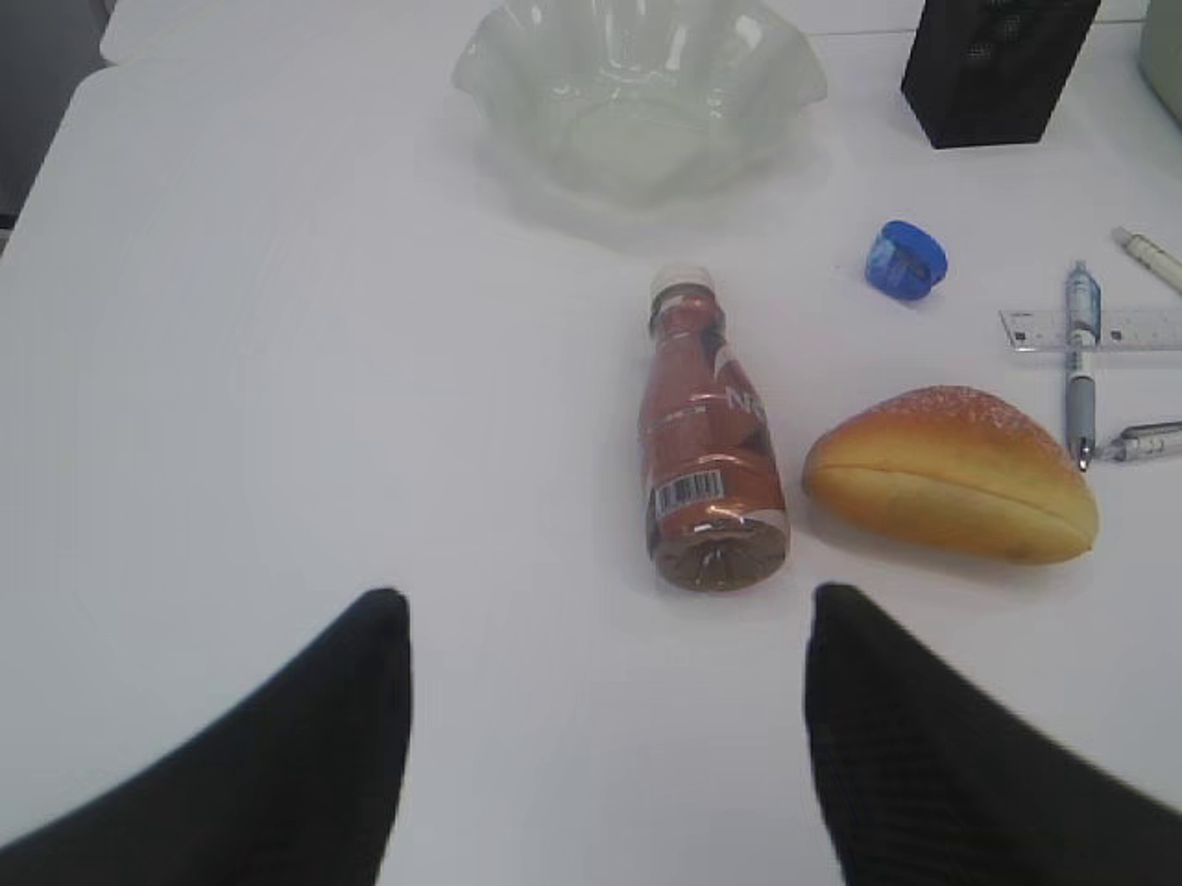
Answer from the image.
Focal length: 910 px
The bottle near (708, 460) measures 2 inches across.
The camera's distance to the bottle near (708, 460) comes out to 14 inches.
